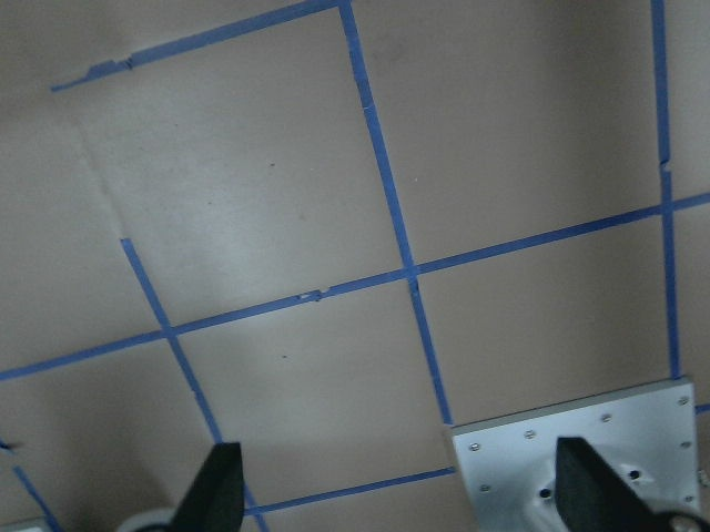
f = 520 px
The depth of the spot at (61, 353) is 52.0 cm.
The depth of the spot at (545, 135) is 44.0 cm.
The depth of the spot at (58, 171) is 45.1 cm.
